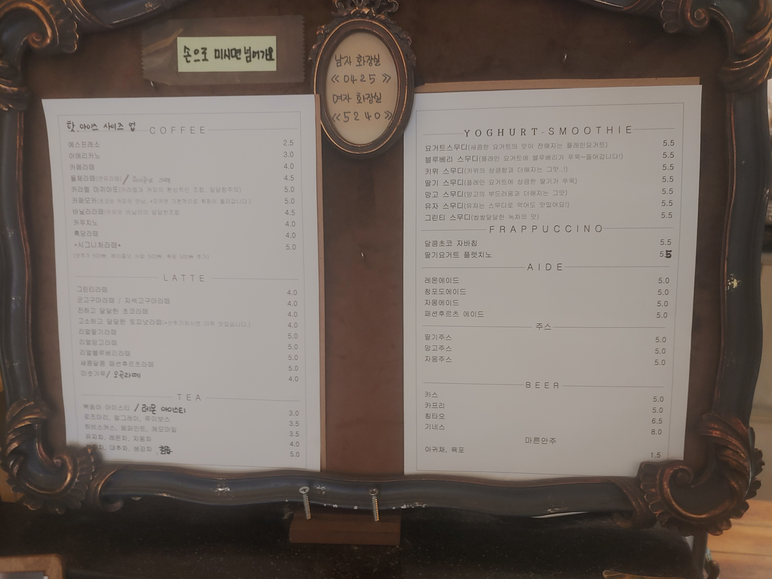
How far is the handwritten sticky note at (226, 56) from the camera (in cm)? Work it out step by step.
Edge pixels: (177, 54), (276, 53)
Real size ≈ 7.5 cm
Apparent size = √((276 − 177)² + (54 − 53)²) = 99 px
Focal length ≈ 580 px
Distance = focal length × real size ÷ apparent size = 580 × 7.5 ÷ 99 = 43.9 cm
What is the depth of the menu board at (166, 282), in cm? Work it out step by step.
Edge pixels: (182, 98), (182, 465)
Real size ≈ 28.6 cm
Apparent size = 465 − 98 = 367 px
Distance = focal length × real size ÷ apparent size = 580 × 28.6 ÷ 367 = 45.2 cm
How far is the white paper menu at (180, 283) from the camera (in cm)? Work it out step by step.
Edge pixels: (184, 98), (187, 465)
Real size ≈ 28.6 cm
Apparent size = √((187 − 184)² + (465 − 98)²) = 367 px
Distance = focal length × real size ÷ apparent size = 580 × 28.6 ÷ 367 = 45.2 cm
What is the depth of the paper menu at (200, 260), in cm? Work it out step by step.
Edge pixels: (181, 97), (181, 464)
Real size ≈ 28.7 cm
Apparent size = 464 − 97 = 367 px
Distance = focal length × real size ÷ apparent size = 580 × 28.7 ÷ 367 = 45.4 cm
